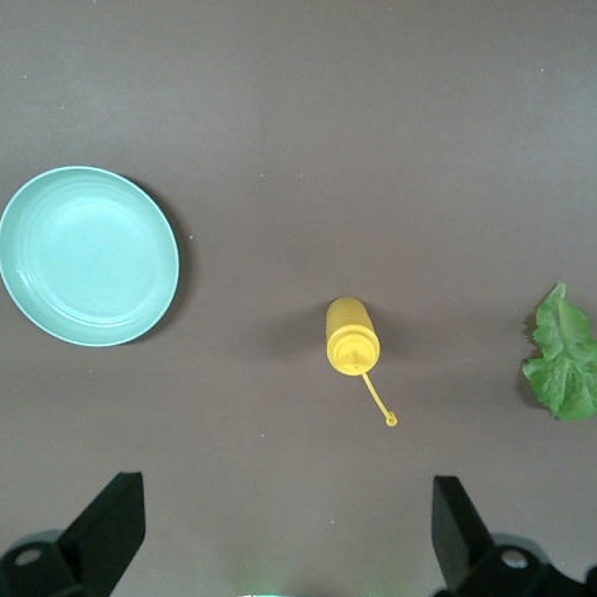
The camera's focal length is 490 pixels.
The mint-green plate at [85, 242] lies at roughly 55.1 cm from the camera.
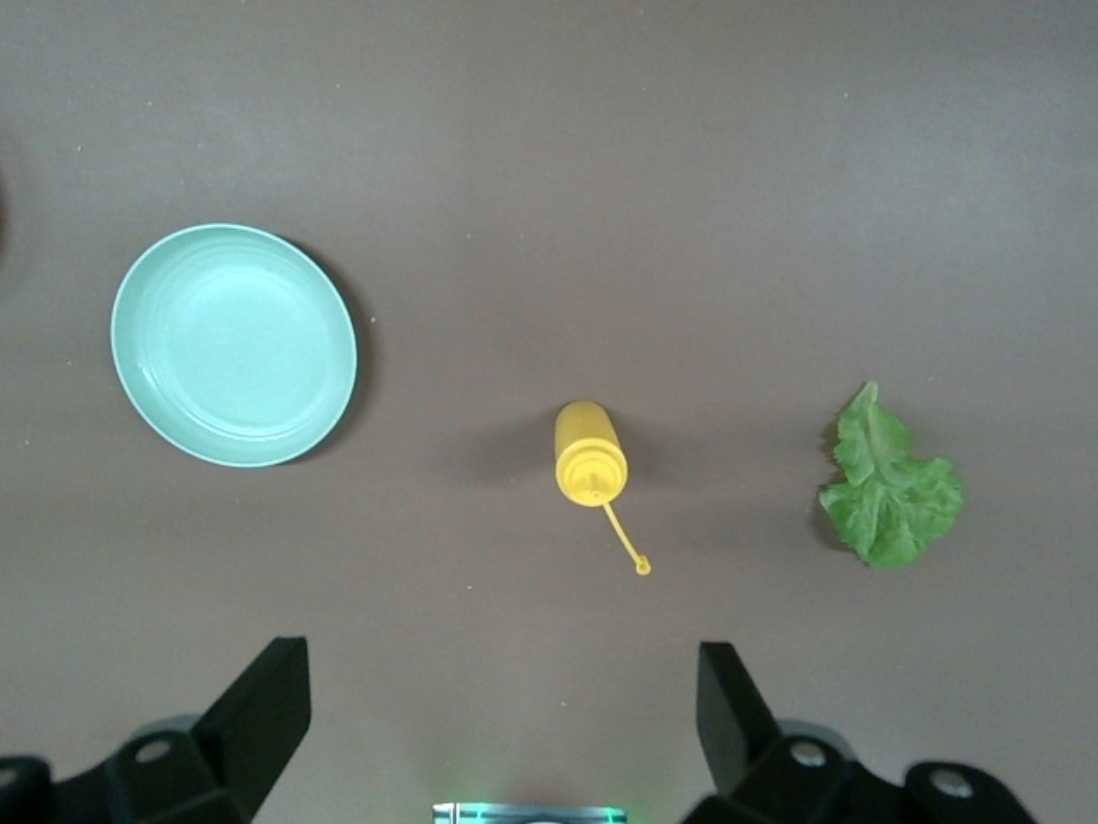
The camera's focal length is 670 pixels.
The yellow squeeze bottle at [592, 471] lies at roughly 43.0 cm from the camera.
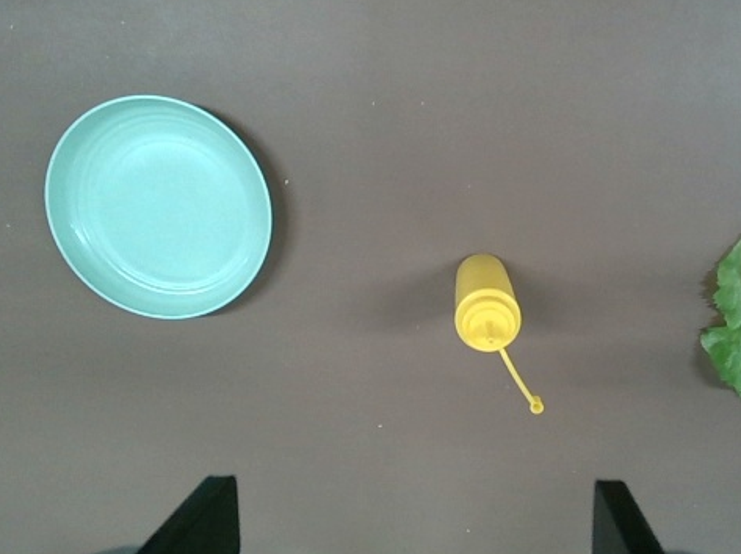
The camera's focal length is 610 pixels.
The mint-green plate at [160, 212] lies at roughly 55.1 cm from the camera.
